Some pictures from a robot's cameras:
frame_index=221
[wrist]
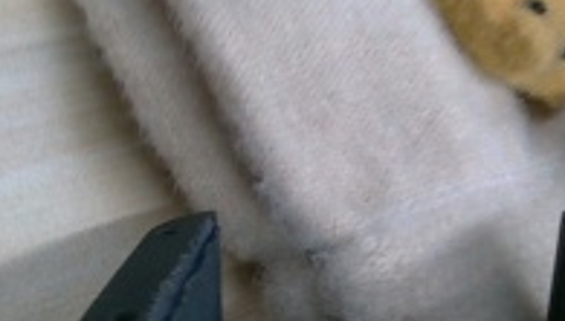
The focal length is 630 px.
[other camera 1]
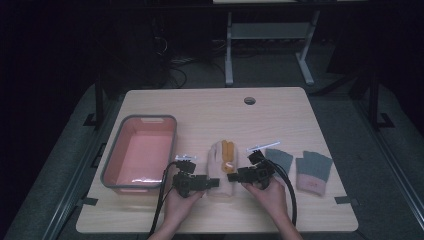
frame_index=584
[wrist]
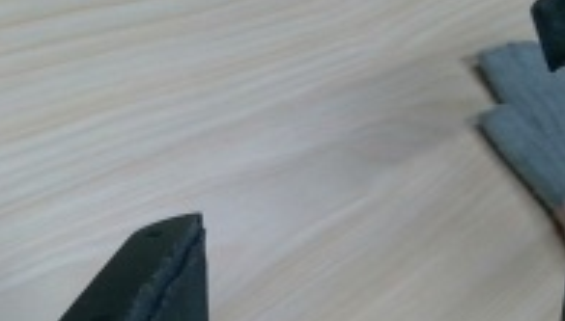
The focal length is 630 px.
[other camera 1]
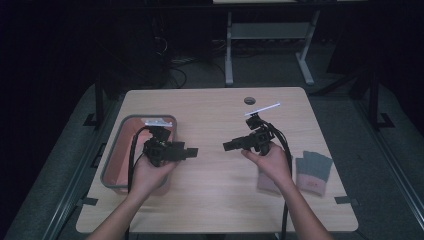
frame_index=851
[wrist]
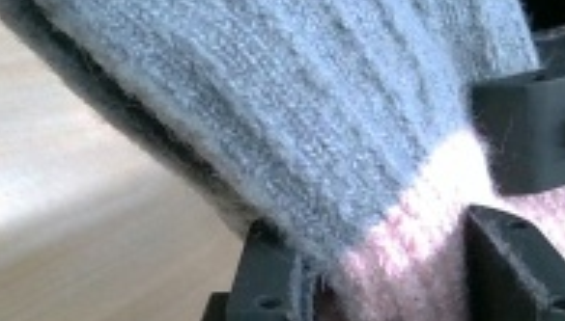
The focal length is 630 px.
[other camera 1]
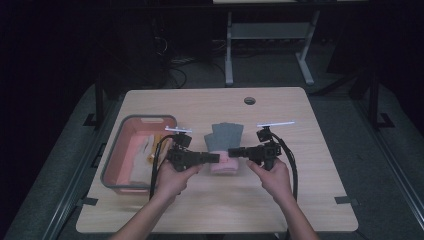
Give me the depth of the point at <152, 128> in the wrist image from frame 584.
About 10.8 inches
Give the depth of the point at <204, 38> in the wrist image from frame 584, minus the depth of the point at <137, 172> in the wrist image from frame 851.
2.9 inches
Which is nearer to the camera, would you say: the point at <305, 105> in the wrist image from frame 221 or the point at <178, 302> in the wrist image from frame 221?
The point at <178, 302> in the wrist image from frame 221
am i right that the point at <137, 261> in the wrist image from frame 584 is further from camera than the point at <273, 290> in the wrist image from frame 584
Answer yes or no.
No
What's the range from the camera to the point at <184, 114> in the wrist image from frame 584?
About 11.1 inches
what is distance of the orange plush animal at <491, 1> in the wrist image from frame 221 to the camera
About 4.4 inches
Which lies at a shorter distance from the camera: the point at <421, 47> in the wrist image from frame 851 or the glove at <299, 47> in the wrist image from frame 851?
The glove at <299, 47> in the wrist image from frame 851
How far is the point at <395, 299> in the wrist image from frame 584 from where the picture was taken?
About 10.4 inches
